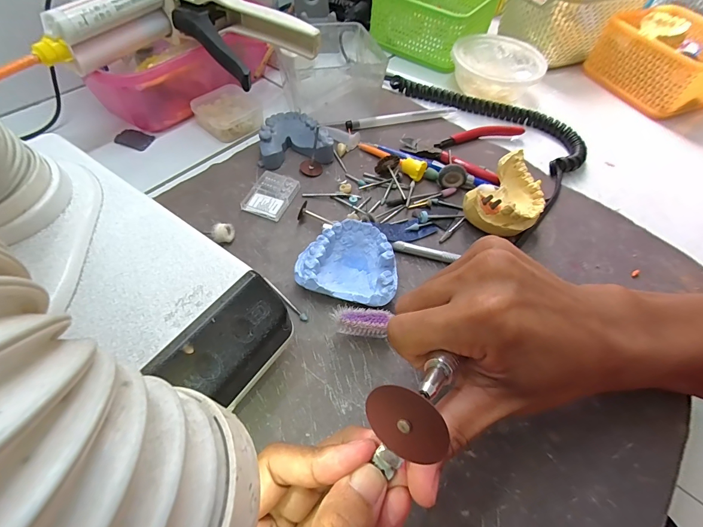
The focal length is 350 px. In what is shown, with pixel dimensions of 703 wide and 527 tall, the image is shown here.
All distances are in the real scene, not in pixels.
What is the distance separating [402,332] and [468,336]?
31 millimetres

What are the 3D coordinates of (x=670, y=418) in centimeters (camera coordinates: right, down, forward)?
(20.1, 9.8, 22.2)

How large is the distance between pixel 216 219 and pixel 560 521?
0.299 m

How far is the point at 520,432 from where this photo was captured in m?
0.210

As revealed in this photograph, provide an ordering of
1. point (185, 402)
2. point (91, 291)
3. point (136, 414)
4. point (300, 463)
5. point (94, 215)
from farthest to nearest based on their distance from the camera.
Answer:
point (94, 215), point (91, 291), point (300, 463), point (185, 402), point (136, 414)

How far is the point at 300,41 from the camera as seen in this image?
33.0 cm

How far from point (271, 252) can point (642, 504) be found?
0.905 feet

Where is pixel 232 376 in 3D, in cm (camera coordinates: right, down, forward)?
(-5.8, 5.5, 17.3)

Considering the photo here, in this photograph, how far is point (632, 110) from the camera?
1.402 ft

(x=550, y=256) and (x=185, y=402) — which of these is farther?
(x=550, y=256)

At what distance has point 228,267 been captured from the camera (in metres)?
0.182

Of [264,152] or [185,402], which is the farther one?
[264,152]

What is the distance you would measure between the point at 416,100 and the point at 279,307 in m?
0.327

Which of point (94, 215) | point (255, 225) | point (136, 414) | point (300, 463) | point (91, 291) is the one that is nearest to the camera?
point (136, 414)

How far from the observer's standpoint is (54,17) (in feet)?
0.800

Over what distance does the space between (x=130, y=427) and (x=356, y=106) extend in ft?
1.248

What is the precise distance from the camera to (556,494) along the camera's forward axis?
7.65 inches

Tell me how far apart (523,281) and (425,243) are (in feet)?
0.443

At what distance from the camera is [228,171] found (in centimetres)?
31.7

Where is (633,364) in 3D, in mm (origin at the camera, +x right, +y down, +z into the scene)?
(143, 51, 179)

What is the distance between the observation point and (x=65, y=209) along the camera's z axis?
0.186 metres

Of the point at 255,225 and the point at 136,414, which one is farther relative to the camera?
the point at 255,225

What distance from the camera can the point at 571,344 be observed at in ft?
0.509
